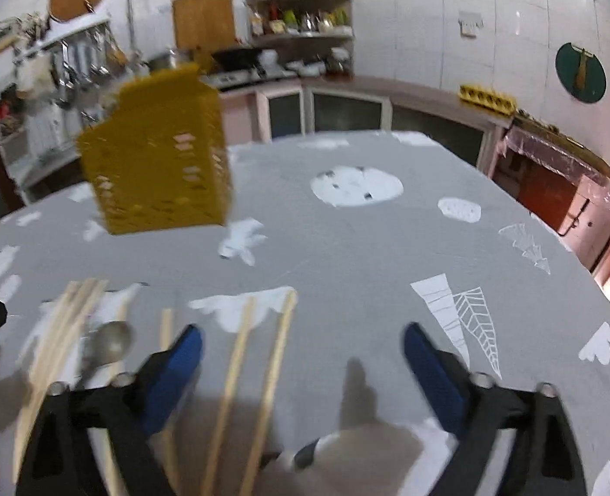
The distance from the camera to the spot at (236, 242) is 24 cm.
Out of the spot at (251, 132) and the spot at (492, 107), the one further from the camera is the spot at (251, 132).
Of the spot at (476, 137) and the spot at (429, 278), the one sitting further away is the spot at (476, 137).
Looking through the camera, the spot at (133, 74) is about 105 cm away.
